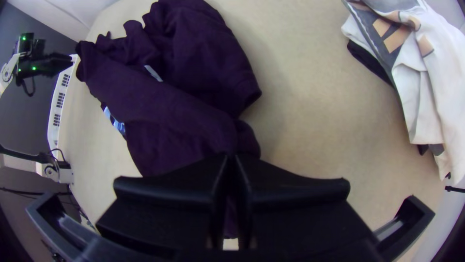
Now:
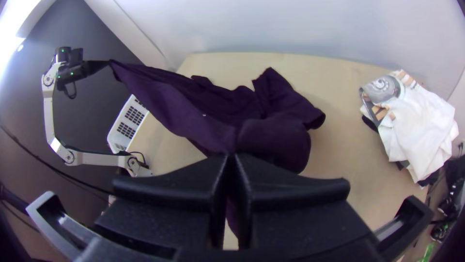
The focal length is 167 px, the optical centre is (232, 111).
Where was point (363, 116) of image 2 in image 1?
[349, 42]
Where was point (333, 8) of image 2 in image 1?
out of view
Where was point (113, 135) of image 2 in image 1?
[51, 131]
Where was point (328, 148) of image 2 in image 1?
[277, 115]
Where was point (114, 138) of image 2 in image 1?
[52, 134]
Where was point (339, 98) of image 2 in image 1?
[293, 11]
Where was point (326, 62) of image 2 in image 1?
out of view
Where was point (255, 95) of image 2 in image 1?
[142, 35]
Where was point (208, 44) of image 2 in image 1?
out of view
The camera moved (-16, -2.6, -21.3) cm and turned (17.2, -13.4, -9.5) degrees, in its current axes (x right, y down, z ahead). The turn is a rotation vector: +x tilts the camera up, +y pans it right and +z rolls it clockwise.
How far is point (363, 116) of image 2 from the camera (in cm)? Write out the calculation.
Match in image 1: (349, 42)
Lens distortion: too large to triangulate
Depth by eye ≈ 35.1 cm
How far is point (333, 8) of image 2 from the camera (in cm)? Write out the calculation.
Match in image 1: out of view, so can't triangulate
Depth by eye ≈ 38.1 cm
